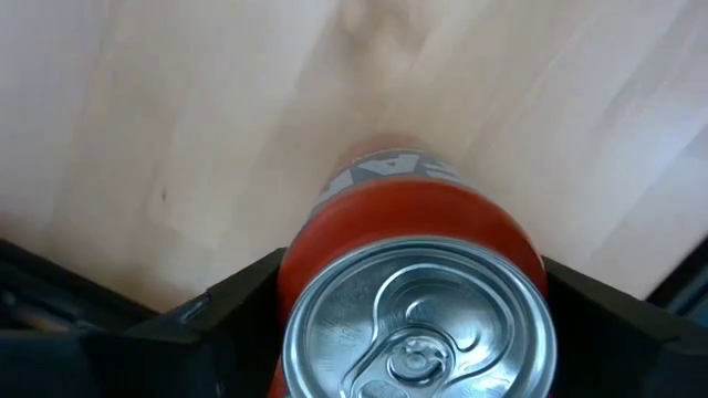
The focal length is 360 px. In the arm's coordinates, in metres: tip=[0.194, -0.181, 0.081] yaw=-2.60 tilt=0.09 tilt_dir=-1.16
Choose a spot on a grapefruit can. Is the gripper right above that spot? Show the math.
Grapefruit can: at (416, 316)
Spot straight below the gripper: (390, 265)
Gap right in the image: about 0.003 m
Gap up in the image: about 0.002 m
Image right, in the arm's axes = (cos(yaw), sin(yaw)) = (cos(-2.60), sin(-2.60)) = (-0.857, -0.516)
Image up, in the arm's axes = (-sin(yaw), cos(yaw)) = (0.516, -0.857)
Move = gap right * image right + gap up * image up = 0.003 * (-0.857, -0.516) + 0.002 * (0.516, -0.857) = (-0.002, -0.003) m
New position = tip + move = (0.194, -0.181) + (-0.002, -0.003) = (0.192, -0.184) m
Distance to move = sqrt((-0.002)^2 + (-0.003)^2) = 0.004 m
Lined up (within 0.02 m)? 0.004 < 0.02, so yes
